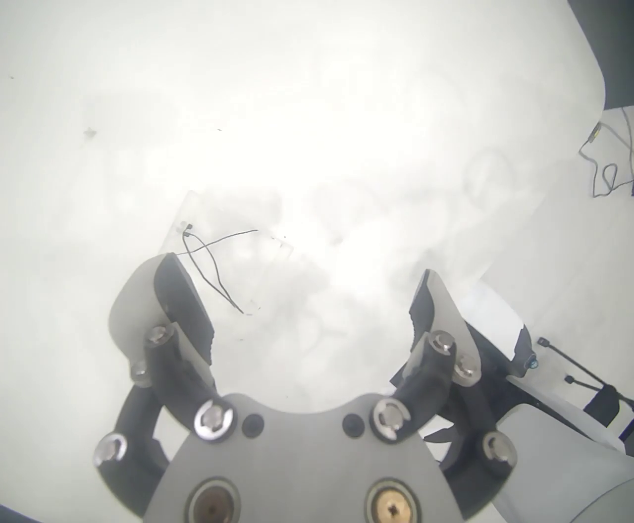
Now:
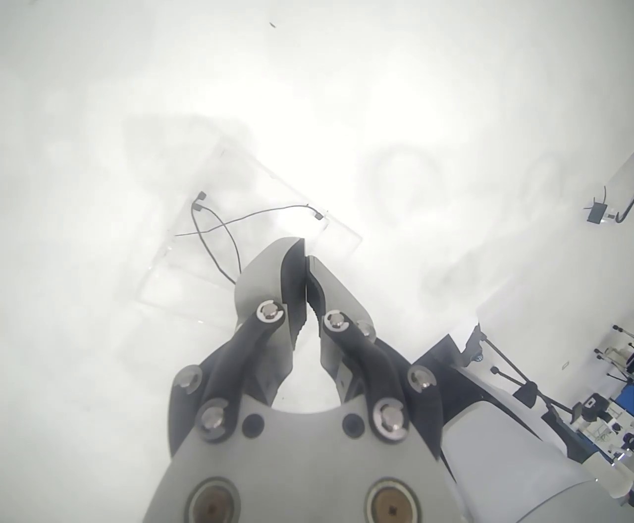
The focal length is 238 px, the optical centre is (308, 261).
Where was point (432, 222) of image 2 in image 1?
[380, 230]
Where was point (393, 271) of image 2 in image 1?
[356, 276]
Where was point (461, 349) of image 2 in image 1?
[510, 357]
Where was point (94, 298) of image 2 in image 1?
hidden
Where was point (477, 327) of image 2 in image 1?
[524, 330]
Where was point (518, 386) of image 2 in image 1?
[595, 392]
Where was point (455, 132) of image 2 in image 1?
[376, 159]
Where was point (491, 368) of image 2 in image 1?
[565, 378]
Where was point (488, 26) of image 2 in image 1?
[381, 74]
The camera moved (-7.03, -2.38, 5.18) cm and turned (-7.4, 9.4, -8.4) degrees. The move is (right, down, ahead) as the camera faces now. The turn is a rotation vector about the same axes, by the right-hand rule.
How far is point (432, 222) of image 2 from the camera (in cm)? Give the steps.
In image 1: (380, 230)
Lens distortion: small
Corrected for the turn = (380, 230) rotated by (7.4, -9.4, 8.4) degrees = (346, 208)
Shift in x = 346 - 432 = -86 px
Pixels from centre = 346 - 308 = 38 px
Depth = (focal length * move right - pixels from centre * move ahead) / shift = (238 * (-7.03) - 38 * 5.18) / (-86) = (-1673.14 - 196.84) / (-86) = -1869.98 / (-86) = 21.7 cm
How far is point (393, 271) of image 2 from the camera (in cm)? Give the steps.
In image 1: (356, 276)
Lens distortion: small
Corrected for the turn = (356, 276) rotated by (7.4, -9.4, 8.4) degrees = (316, 249)
Shift in x = 316 - 393 = -77 px
Pixels from centre = 316 - 308 = 8 px
Depth = (focal length * move right - pixels from centre * move ahead) / shift = (238 * (-7.03) - 8 * 5.18) / (-77) = (-1673.14 - 41.44) / (-77) = -1714.58 / (-77) = 22.3 cm
